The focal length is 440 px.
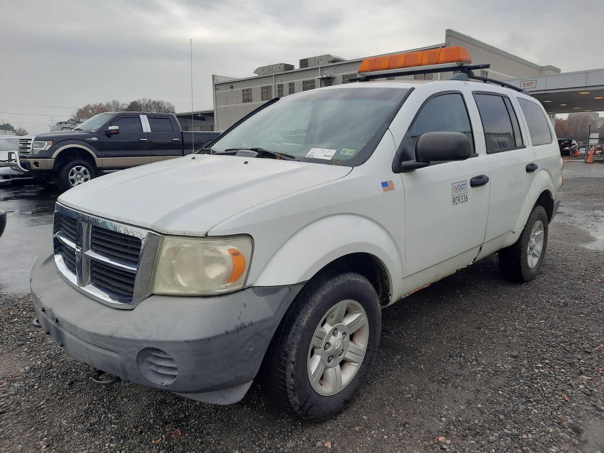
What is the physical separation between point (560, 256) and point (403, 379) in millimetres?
3675

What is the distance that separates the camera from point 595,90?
27203mm

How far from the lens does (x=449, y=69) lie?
11.9 ft

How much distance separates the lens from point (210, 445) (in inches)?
84.2

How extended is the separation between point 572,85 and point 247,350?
1229 inches

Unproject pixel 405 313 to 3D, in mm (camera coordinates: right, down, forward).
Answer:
(865, 731, 3688)

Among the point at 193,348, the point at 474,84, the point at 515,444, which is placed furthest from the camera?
the point at 474,84

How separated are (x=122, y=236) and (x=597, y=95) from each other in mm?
36467

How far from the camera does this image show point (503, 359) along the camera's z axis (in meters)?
2.95

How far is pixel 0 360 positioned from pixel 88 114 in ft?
261

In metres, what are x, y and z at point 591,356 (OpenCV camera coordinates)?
(1.95, 0.88, 2.97)

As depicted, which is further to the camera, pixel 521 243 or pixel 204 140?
pixel 204 140

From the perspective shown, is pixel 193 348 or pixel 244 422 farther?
pixel 244 422

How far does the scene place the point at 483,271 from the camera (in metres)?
4.80

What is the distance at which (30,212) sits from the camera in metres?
8.40

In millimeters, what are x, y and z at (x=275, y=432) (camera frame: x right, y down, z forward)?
(-137, 1049, 2244)

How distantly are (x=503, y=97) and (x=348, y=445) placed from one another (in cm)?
325

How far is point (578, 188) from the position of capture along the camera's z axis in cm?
1238

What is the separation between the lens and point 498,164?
3516 mm

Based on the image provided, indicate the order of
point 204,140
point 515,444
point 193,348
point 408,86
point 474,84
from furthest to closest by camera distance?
point 204,140
point 474,84
point 408,86
point 515,444
point 193,348

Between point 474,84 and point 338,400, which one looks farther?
point 474,84

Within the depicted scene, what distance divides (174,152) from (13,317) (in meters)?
8.62

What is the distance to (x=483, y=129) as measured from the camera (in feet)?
11.4
